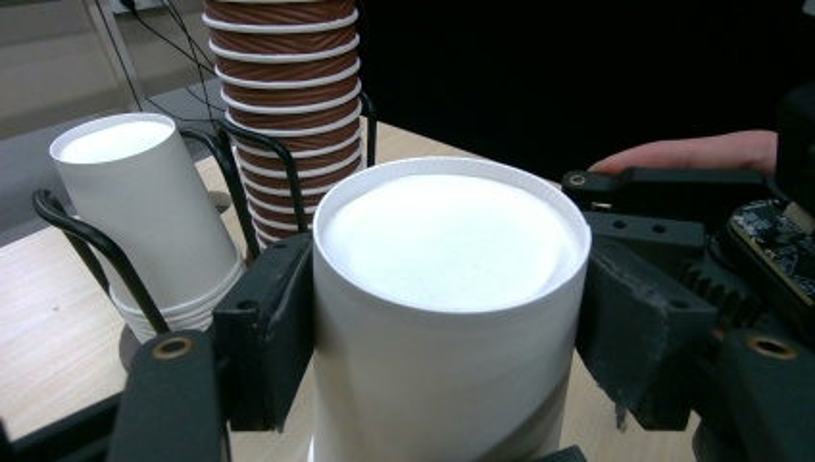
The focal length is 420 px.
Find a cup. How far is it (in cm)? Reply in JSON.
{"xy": [454, 239], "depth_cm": 8.7}
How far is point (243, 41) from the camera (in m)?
0.217
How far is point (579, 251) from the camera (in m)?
0.083
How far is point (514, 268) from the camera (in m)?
0.080
